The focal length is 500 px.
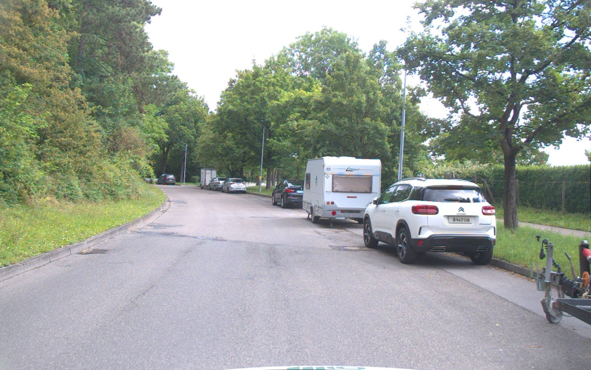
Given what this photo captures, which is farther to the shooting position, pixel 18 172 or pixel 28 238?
pixel 18 172

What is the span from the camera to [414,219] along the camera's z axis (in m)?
9.77

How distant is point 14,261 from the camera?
8.04 meters

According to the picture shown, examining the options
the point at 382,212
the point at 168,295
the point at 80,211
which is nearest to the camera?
the point at 168,295

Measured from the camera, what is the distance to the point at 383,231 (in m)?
11.6

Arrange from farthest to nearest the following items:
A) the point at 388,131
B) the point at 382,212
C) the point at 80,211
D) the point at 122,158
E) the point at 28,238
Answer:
the point at 388,131 → the point at 122,158 → the point at 80,211 → the point at 382,212 → the point at 28,238

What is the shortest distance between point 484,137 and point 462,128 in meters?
0.73

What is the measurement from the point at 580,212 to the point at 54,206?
21134 millimetres

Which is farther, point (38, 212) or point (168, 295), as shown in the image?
point (38, 212)

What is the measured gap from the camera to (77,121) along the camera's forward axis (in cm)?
1721

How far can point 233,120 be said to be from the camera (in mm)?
49439

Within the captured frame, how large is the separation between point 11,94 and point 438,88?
12.1 m

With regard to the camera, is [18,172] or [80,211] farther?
[80,211]

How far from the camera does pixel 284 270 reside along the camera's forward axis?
9.03 m

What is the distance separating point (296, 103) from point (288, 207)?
895cm

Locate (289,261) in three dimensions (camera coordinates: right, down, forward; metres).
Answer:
(-0.21, 1.50, 9.84)

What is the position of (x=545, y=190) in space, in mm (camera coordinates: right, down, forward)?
(12261, 406, 24828)

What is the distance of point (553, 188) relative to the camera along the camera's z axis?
24320 mm

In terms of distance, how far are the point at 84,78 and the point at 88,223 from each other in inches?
584

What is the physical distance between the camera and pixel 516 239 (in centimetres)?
1150

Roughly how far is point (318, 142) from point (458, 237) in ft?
62.9

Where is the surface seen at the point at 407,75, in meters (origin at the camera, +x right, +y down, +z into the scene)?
(3.35, -3.17, 15.53)

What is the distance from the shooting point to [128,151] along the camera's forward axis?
24.2 metres
